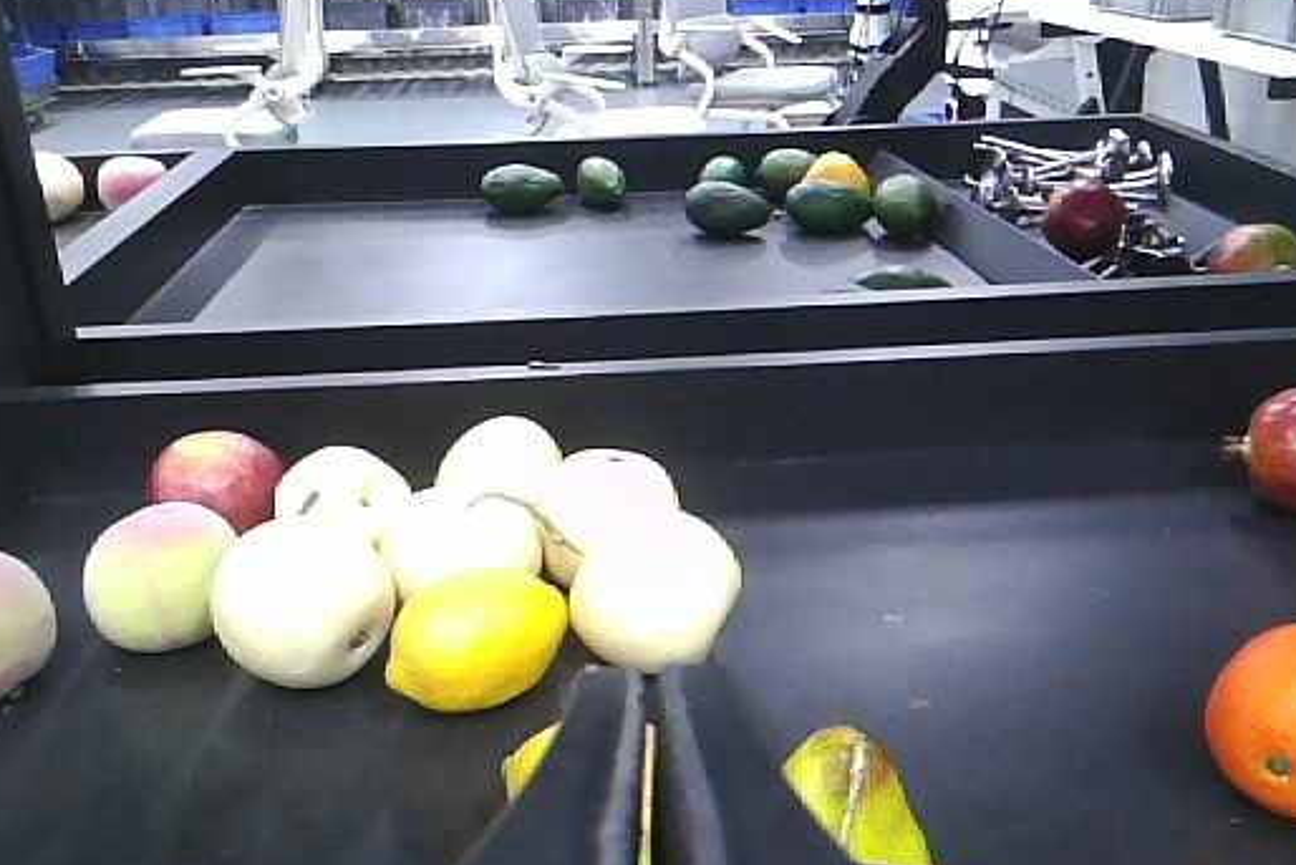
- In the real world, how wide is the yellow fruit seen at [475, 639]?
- About 0.080m.
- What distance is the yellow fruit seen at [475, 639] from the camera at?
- Approximately 0.574m.
